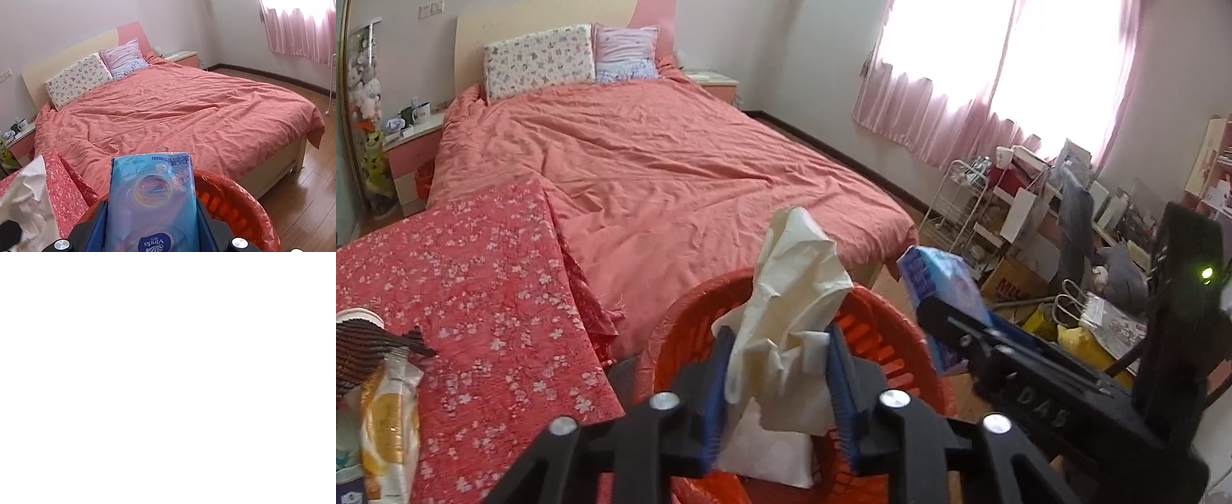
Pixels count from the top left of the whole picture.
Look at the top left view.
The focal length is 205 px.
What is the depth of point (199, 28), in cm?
238.7
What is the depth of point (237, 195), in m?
0.233
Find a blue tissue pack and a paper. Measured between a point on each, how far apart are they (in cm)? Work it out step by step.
Blue tissue pack: at (152, 203), depth ≈ 10.2 cm
Paper: at (30, 200), depth ≈ 11.9 cm
Difference across the image ≈ 8.3 cm
Depth difference = 11.9 − 10.2 = 1.7 cm
Straight-line distance = √(difference across the image² + depth difference²) = √(8.3² + 1.7²) = 8.5 cm
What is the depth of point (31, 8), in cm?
148.3
